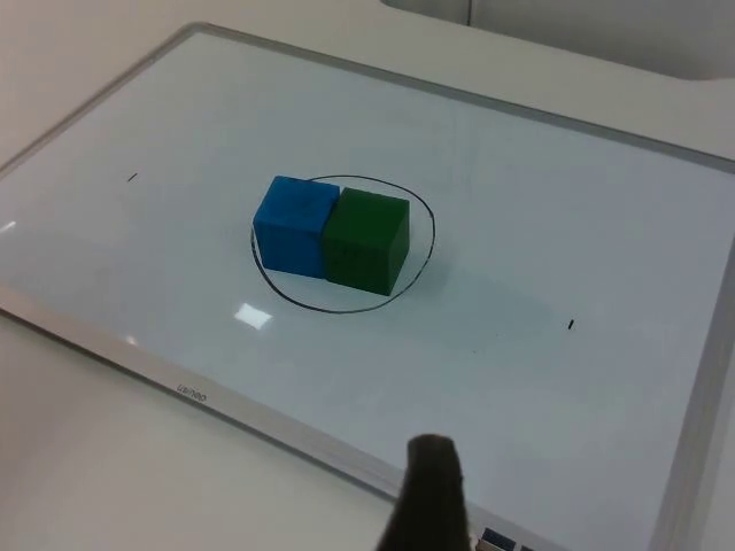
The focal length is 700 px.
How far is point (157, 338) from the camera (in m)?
0.484
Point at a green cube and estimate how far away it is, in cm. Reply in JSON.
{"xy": [365, 238], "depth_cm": 46.6}
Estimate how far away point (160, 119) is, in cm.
65.3
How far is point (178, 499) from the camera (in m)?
0.406
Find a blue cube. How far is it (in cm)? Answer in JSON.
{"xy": [294, 211], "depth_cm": 48.3}
